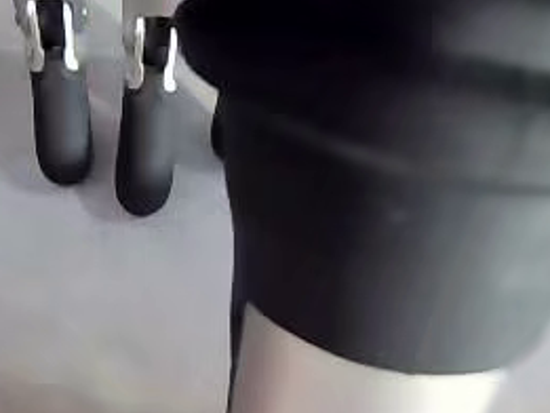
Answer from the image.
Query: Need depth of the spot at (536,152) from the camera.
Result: Looks like 5.2 cm.
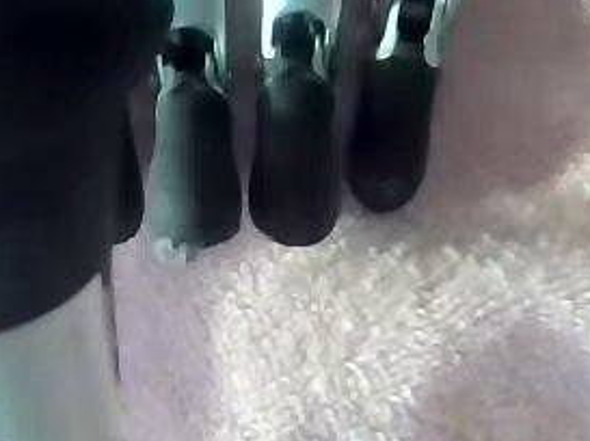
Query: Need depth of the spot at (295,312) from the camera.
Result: Looks like 13.2 cm.
